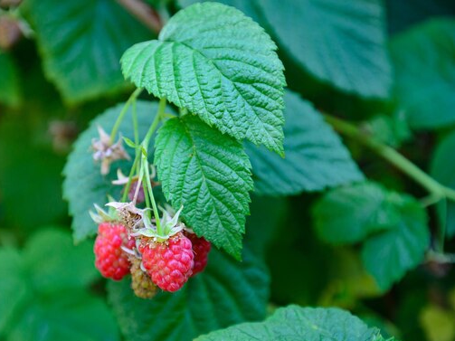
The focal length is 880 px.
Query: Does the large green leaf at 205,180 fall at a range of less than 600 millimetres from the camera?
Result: yes
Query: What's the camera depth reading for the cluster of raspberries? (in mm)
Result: 298
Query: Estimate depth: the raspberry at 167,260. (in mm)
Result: 293
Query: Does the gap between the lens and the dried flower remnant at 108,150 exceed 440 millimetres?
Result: no
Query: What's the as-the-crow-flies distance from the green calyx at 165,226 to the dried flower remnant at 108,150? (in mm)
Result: 51
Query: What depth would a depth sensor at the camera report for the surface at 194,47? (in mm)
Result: 321
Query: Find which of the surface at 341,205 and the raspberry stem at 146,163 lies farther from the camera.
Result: surface at 341,205
